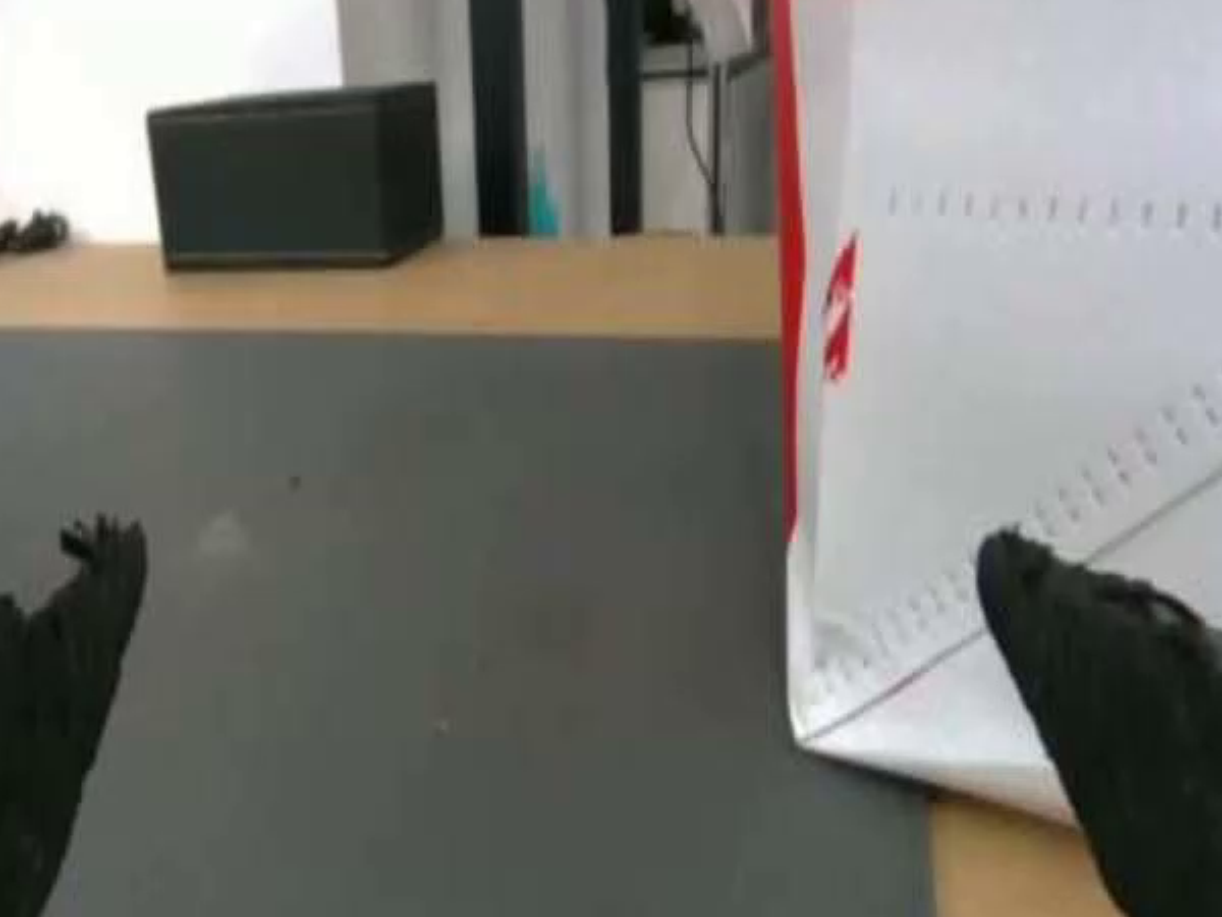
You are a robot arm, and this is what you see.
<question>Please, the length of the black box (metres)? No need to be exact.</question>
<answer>0.23 metres</answer>
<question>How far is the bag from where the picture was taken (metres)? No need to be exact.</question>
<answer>0.17 metres</answer>
